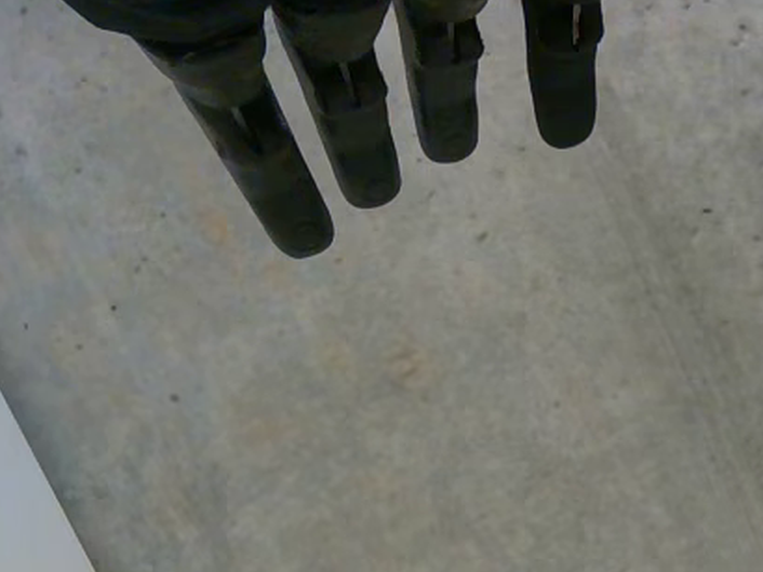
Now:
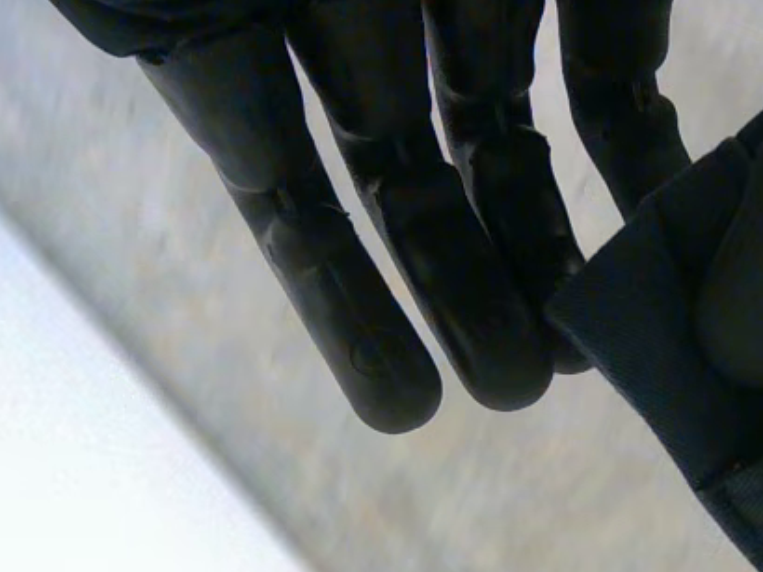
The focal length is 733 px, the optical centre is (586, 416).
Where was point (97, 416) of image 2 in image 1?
out of view
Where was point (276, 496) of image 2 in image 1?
[68, 455]
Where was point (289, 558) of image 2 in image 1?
[62, 525]
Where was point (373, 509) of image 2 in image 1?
[174, 495]
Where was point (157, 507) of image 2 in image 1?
out of view
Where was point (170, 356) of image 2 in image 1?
out of view
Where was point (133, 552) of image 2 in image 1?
out of view
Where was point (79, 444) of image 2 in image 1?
out of view
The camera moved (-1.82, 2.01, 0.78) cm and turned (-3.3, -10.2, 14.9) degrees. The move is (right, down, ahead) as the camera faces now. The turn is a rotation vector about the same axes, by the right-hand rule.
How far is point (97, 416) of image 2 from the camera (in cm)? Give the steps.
Match in image 1: out of view, so can't triangulate
Estimated depth ~ 64.1 cm
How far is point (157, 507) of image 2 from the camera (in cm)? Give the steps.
Match in image 1: out of view, so can't triangulate
Estimated depth ~ 63.4 cm
